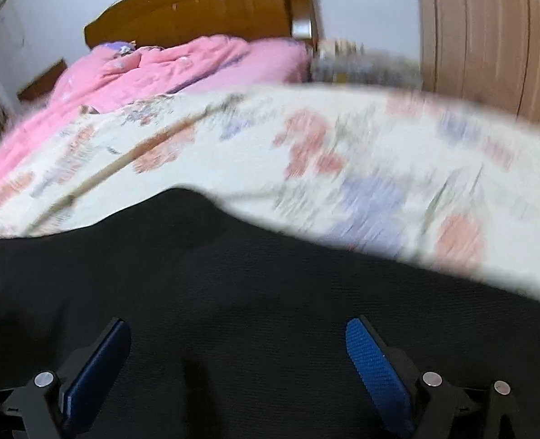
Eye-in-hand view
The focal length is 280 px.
The camera's distance to the point at (154, 42) comes out to 1.475 m.
The distance separating the point at (387, 366) and the point at (102, 320) is roughly 0.180 m.
The camera's distance to the point at (102, 320) comes out to 0.161 m.
The point at (335, 395) has a depth from the camera of 0.111 m.
The point at (378, 43) appears at a camera distance of 1.296 m.
